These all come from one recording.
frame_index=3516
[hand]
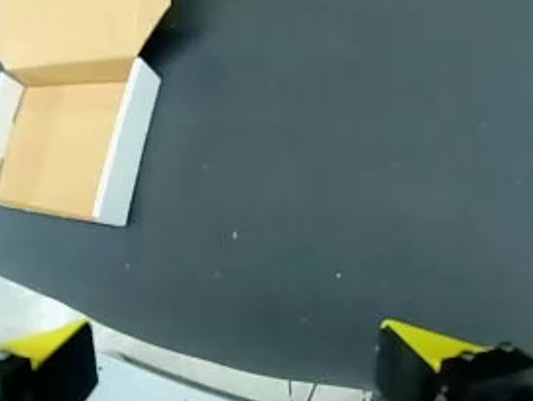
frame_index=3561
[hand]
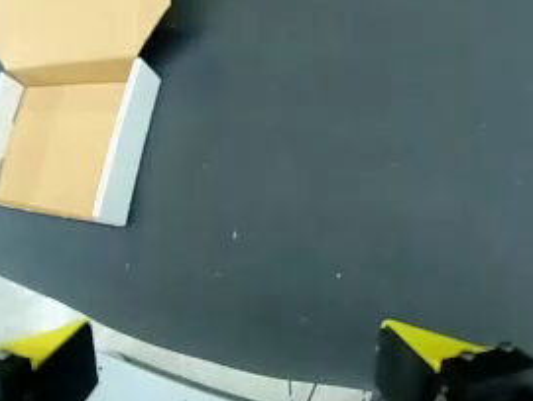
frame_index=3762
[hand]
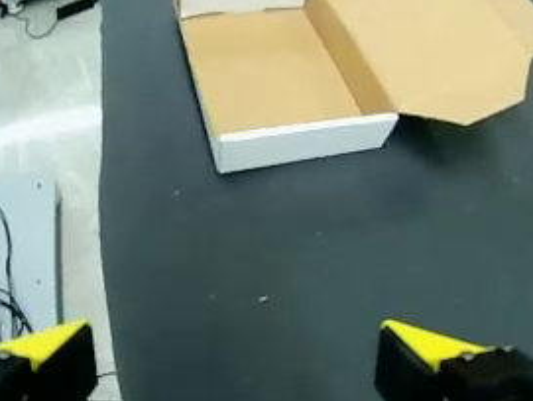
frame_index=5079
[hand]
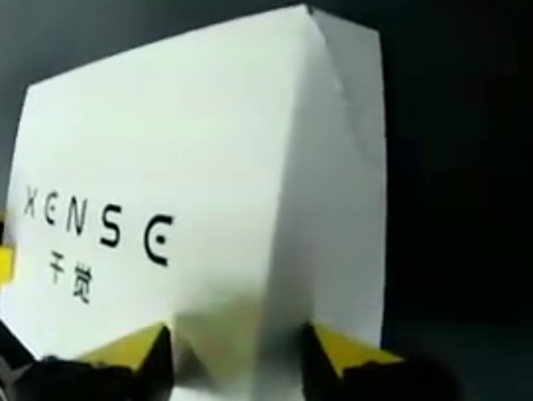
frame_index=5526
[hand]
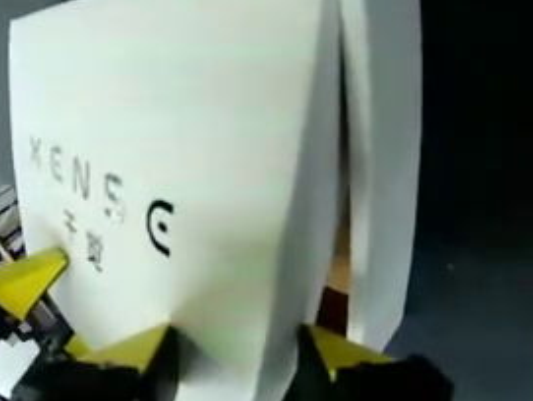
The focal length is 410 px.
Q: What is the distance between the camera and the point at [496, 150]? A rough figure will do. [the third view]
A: It's 36 centimetres away.
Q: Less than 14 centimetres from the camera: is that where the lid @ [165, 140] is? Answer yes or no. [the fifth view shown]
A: yes
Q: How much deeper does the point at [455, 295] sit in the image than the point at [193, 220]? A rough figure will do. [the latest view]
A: 4 centimetres more distance.
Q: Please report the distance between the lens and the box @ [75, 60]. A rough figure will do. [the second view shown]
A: It's roughly 34 centimetres from the lens.
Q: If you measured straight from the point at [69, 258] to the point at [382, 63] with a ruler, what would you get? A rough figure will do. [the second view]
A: About 33 centimetres.
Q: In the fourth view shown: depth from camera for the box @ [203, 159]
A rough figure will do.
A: Estimated at 11 centimetres.
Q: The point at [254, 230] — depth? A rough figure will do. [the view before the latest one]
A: It's 10 centimetres away.
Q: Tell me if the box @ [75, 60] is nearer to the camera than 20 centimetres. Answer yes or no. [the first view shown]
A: no
